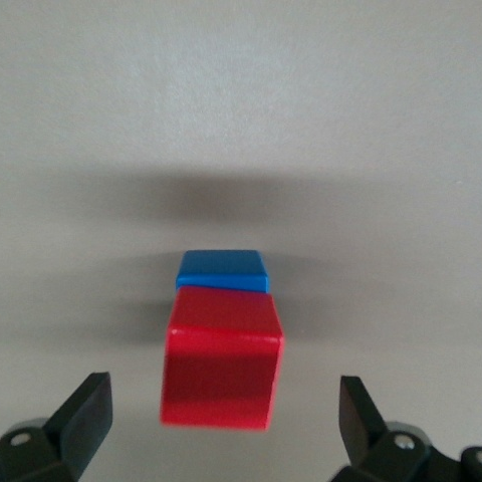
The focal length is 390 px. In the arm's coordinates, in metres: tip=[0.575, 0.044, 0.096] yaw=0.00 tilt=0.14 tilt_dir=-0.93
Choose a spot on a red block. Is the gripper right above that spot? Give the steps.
Red block: pixel (223, 355)
Going straight down, the gripper lands at: (228, 379)
Error right in the image ≈ -0.002 m
Error up in the image ≈ 0.012 m
Image right, in the arm's axes = (cos(yaw), sin(yaw)) = (cos(0.00), sin(0.00)) = (1.000, 0.000)
Image up, in the arm's axes = (-sin(yaw), cos(yaw)) = (0.000, 1.000)
Move = error right * image right + error up * image up = -0.002 * (1.000, 0.000) + 0.012 * (0.000, 1.000) = (-0.002, 0.012) m
Target = tip + move = (0.575, 0.044) + (-0.002, 0.012) = (0.573, 0.056) m
Distance to move = sqrt((-0.002)^2 + 0.012^2) = 0.012 m
Lined up (within 0.02 m)? 0.012 < 0.02, so yes
